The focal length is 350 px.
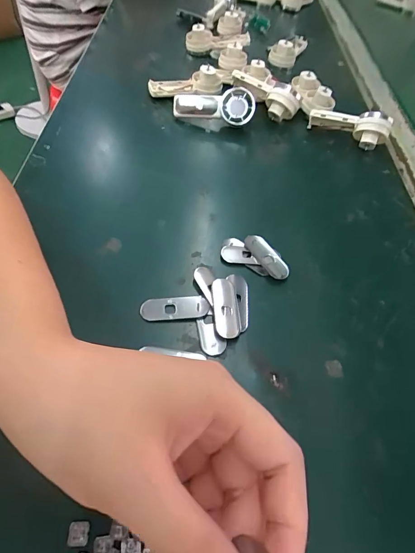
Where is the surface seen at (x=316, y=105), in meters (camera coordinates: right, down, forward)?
(0.133, -0.209, 0.432)

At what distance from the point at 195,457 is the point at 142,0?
0.810 meters

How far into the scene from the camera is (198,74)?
1.447 feet

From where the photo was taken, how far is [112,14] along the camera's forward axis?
71.2 cm

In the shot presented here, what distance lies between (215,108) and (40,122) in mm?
1289

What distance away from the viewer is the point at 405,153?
0.424 m

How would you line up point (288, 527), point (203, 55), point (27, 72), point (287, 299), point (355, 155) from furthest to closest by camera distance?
point (27, 72) > point (203, 55) > point (355, 155) > point (287, 299) > point (288, 527)

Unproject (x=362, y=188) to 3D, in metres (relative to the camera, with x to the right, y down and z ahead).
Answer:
(0.168, -0.096, 0.383)

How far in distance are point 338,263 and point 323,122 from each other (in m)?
0.212

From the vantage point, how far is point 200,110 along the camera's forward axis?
0.418 m

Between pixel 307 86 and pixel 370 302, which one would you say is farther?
pixel 307 86

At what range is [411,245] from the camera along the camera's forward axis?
333 millimetres

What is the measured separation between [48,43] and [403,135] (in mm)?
789

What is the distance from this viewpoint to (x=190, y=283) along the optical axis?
0.286 metres

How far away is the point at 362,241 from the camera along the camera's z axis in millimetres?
333

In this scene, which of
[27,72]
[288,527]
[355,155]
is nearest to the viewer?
[288,527]

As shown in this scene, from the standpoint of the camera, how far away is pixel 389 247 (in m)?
0.331

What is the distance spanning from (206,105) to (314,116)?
5.17 inches

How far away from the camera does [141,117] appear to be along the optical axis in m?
0.435

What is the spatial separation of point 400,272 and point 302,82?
0.977 ft

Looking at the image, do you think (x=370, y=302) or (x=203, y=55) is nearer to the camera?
(x=370, y=302)

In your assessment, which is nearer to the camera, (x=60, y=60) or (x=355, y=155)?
(x=355, y=155)

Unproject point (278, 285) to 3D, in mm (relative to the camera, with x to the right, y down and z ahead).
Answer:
(58, 7, 291)
